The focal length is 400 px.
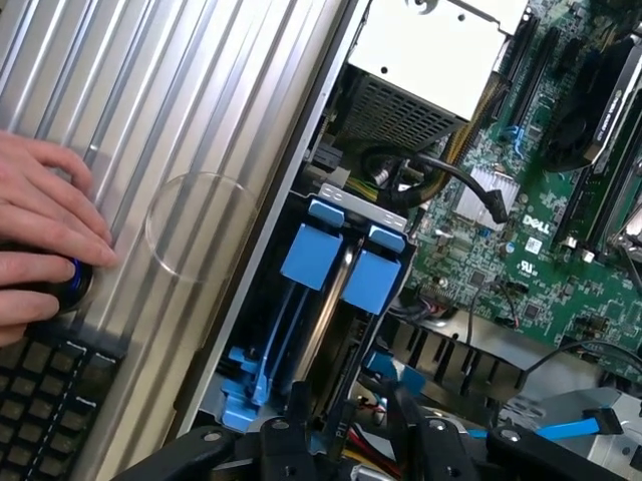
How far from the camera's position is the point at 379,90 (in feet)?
0.606

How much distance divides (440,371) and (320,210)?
0.151m

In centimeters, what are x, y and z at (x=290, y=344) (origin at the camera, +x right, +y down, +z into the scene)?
(-1.6, 5.4, 21.5)

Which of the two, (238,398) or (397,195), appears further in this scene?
(397,195)

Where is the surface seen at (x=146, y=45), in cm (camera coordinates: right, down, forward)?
(-14.4, -16.6, 32.6)

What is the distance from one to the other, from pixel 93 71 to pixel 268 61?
0.472ft

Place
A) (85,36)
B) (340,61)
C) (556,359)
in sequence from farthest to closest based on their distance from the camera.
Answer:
1. (556,359)
2. (85,36)
3. (340,61)

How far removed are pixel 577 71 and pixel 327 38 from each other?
21.7 centimetres

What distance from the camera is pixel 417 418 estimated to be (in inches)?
4.02

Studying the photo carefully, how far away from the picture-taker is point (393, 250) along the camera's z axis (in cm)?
18.6

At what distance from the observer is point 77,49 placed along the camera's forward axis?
0.320m

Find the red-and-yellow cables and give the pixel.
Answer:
(352, 455)

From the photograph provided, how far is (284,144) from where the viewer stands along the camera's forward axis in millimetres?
341

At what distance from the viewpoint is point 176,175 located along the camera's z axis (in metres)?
0.333

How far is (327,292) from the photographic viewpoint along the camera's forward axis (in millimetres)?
196

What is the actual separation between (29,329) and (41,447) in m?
0.091

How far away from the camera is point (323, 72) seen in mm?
169

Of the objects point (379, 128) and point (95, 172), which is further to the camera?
point (95, 172)
